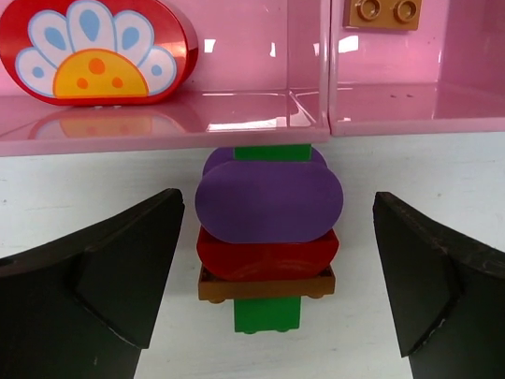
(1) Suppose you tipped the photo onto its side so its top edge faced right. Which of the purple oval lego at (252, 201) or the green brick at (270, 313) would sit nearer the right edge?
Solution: the purple oval lego
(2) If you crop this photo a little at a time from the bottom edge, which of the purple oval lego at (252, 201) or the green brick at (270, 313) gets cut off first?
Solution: the green brick
